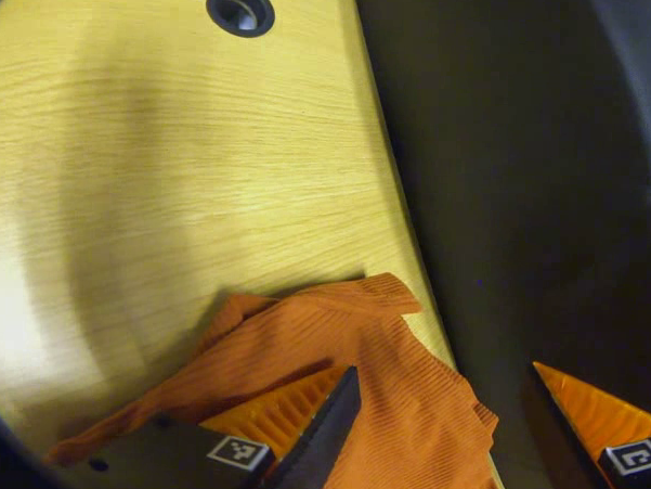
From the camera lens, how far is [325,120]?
0.727 feet

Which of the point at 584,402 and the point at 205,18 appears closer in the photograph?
the point at 584,402

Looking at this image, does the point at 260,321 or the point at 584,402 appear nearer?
the point at 584,402

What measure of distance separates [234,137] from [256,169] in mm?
24

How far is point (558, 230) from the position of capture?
144mm

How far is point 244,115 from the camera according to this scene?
7.17 inches

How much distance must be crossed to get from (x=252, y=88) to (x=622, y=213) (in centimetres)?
21.2

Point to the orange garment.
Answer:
(369,436)

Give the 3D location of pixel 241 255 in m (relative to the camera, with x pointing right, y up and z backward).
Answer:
(-0.045, -0.006, -0.177)

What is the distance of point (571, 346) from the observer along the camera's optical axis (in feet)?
0.482

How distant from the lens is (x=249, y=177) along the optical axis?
0.605ft

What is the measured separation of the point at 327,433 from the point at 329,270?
4.86 inches

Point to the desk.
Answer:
[121,176]

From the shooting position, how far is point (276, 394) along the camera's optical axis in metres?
0.122

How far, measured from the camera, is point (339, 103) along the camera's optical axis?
23.1 centimetres

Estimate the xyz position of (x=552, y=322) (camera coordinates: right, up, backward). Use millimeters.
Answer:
(122, -52, -157)

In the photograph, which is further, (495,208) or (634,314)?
(495,208)

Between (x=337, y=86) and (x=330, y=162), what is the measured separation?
0.224 ft

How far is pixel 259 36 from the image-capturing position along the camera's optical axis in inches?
7.34
